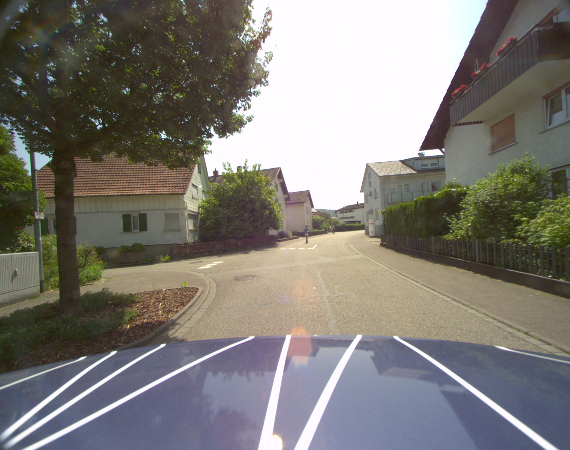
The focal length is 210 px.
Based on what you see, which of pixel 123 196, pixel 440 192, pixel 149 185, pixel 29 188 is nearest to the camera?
pixel 29 188

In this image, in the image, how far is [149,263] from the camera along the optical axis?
13.2m

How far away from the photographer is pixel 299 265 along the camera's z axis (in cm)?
954

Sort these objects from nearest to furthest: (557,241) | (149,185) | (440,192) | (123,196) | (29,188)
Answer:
1. (557,241)
2. (29,188)
3. (440,192)
4. (123,196)
5. (149,185)

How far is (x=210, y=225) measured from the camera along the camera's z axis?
56.7 feet

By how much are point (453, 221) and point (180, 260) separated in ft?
47.3

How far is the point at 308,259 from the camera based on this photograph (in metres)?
11.0

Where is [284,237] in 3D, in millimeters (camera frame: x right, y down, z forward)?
(-85, 1684, 27326)

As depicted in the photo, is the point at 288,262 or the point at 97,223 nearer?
the point at 288,262

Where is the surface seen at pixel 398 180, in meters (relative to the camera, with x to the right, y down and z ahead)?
(13.70, -5.29, 25.11)

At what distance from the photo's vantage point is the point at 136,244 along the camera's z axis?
15.7 meters

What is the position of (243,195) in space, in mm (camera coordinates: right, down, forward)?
(-3800, -2693, 19465)

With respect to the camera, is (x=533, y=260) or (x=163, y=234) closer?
(x=533, y=260)

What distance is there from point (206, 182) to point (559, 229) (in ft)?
77.3

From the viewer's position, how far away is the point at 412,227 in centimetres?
942

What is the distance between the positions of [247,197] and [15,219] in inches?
565

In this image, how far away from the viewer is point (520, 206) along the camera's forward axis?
563 cm

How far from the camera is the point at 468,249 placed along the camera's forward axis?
602 cm

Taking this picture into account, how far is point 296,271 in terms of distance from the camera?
8.24 m

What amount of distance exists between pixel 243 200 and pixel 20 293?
14.3 metres

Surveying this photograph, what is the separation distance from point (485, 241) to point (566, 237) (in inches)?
62.0

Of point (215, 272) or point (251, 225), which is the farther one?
point (251, 225)

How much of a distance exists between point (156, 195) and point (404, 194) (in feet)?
84.1
